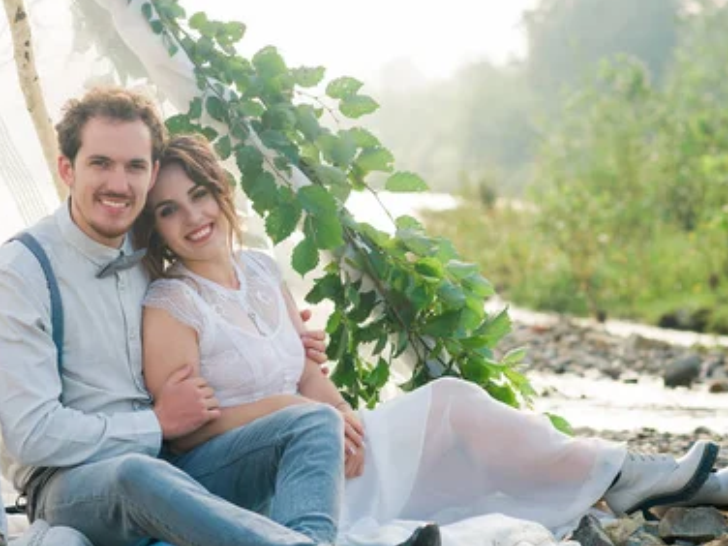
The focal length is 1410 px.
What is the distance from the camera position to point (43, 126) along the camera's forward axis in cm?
478

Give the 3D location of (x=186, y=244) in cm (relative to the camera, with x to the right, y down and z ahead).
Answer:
(-51, -8, 403)

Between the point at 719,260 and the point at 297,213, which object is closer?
the point at 297,213

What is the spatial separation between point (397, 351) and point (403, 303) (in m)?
0.17

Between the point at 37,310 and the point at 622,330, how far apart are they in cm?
814

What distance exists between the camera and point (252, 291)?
421 centimetres

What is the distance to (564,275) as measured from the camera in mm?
12825

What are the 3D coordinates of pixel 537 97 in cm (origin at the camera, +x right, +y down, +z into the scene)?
(485, -491, 3979)

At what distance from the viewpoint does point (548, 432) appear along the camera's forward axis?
4276mm

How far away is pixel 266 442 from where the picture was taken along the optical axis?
12.3ft

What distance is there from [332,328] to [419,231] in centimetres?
45

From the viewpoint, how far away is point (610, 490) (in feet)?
14.2

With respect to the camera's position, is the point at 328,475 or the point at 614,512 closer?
the point at 328,475

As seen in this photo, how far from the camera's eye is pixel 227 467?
12.5 feet

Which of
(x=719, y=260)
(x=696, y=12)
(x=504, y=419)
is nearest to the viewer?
(x=504, y=419)

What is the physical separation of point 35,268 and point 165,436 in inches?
22.6

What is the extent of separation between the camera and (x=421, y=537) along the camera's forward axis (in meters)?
3.08

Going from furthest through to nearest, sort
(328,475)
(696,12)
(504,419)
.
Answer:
(696,12) → (504,419) → (328,475)

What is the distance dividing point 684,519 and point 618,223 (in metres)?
8.89

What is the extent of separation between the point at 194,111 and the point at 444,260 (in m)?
1.00

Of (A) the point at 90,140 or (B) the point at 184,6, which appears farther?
(B) the point at 184,6

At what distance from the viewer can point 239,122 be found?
470 cm

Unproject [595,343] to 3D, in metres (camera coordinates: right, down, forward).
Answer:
(1.74, 0.53, 10.65)
